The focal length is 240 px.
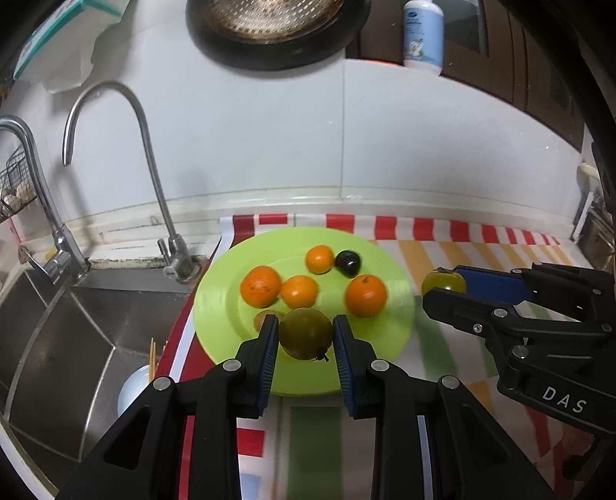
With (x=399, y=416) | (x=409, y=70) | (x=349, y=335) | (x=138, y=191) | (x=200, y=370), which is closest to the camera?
(x=399, y=416)

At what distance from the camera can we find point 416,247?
1.026ft

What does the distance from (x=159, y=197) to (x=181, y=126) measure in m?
0.120

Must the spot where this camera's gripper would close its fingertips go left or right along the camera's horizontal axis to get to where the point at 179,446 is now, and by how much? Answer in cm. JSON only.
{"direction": "left", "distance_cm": 4.0}

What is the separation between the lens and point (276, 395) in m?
0.164

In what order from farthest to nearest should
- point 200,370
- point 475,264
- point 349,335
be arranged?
point 475,264, point 200,370, point 349,335

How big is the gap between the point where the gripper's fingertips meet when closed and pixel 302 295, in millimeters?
83

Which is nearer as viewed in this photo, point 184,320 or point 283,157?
point 184,320

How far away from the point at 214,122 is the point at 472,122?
0.379 metres

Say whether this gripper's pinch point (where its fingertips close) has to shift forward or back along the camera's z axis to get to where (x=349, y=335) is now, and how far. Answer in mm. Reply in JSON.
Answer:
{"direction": "back", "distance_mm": 32}

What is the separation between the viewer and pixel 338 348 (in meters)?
0.098

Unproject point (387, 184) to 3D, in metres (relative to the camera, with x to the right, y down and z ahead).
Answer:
(0.122, -0.115, 0.324)

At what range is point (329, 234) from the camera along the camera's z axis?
30.6 centimetres

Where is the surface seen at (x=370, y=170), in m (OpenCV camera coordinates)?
(0.093, -0.130, 0.312)

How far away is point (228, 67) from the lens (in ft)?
0.701

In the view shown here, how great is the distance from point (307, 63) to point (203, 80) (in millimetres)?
137

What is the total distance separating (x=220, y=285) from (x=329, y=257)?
123 millimetres

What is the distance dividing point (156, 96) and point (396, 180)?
0.377 meters

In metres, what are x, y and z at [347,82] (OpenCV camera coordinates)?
(0.053, -0.226, 0.233)

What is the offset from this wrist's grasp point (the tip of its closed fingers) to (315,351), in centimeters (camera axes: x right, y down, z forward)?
(0.5, 0.9, -2.1)

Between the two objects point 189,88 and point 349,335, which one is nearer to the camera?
point 349,335

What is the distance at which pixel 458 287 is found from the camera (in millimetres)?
116

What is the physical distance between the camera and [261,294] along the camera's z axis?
0.210 meters

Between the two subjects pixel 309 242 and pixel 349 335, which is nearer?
pixel 349 335

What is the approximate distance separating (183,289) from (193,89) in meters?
0.272

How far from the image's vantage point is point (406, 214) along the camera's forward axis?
33.5 centimetres

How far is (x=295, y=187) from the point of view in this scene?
0.330 meters
